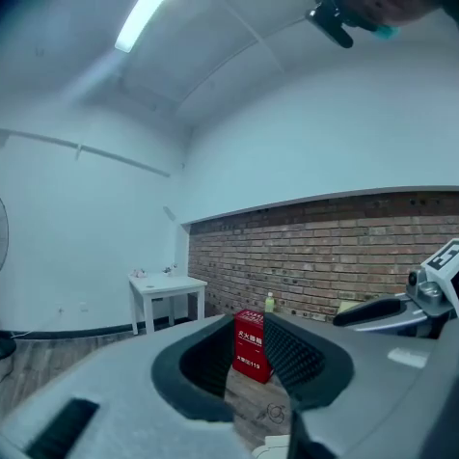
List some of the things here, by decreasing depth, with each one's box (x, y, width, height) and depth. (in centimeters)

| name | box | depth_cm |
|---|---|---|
| light green bottle | [265, 292, 10, 20] | 101.1 |
| red fire extinguisher box | [232, 310, 40, 73] | 95.9 |
| white table | [128, 274, 79, 61] | 88.6 |

